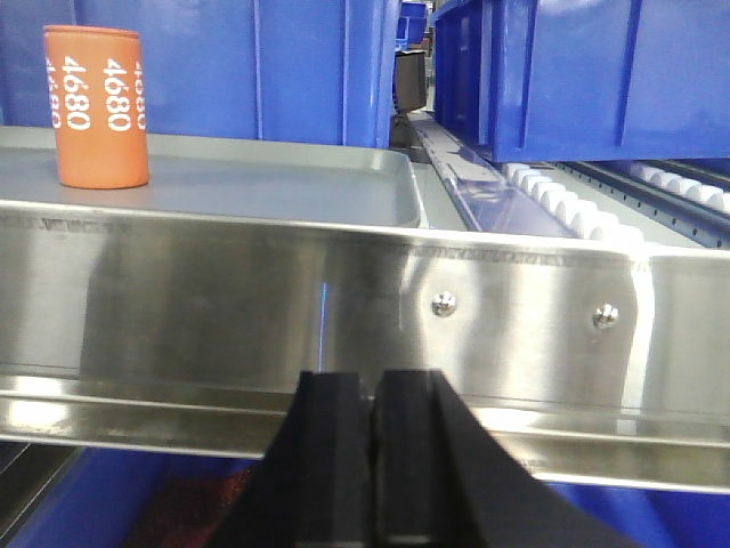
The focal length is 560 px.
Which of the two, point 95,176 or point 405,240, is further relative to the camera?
point 95,176

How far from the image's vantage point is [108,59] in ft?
0.940

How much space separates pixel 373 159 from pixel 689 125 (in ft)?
1.162

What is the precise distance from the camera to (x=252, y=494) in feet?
0.268

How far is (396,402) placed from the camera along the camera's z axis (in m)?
0.100

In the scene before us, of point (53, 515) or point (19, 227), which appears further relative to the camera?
point (53, 515)

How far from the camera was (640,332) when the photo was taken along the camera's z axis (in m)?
0.201

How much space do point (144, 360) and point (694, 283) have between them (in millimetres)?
203

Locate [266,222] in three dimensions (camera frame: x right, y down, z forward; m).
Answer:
(-0.034, -0.012, 0.197)

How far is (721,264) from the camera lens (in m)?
0.199

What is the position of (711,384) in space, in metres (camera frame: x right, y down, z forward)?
(0.132, 0.049, 0.217)

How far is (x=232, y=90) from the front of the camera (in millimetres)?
435

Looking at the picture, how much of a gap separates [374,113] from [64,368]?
298mm

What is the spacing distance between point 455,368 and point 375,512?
13.6cm

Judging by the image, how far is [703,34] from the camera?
53.7 centimetres

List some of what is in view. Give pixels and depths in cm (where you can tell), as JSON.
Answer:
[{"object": "shallow silver tray", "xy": [341, 193]}, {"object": "beam", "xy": [341, 308], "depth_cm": 20.9}]

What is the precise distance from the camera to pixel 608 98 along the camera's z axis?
0.555 metres

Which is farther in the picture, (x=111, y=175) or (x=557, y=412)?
(x=111, y=175)
